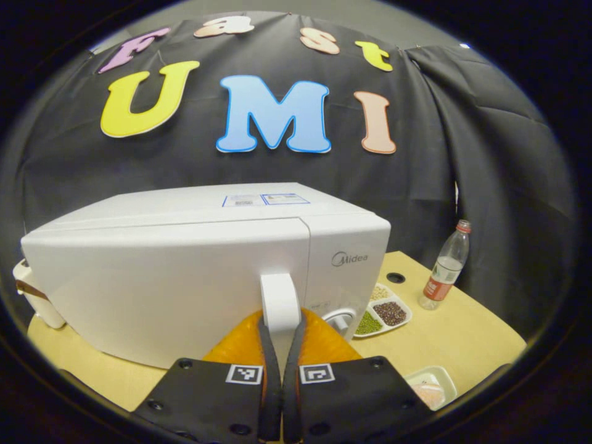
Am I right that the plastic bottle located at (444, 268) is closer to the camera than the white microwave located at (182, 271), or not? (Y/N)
N
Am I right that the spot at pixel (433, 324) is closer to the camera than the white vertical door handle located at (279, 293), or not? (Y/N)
N
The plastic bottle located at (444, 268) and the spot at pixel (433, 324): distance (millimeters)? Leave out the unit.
140
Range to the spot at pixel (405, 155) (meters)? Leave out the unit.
0.641
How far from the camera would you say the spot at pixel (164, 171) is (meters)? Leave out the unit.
0.432
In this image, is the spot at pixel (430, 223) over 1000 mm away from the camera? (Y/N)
N
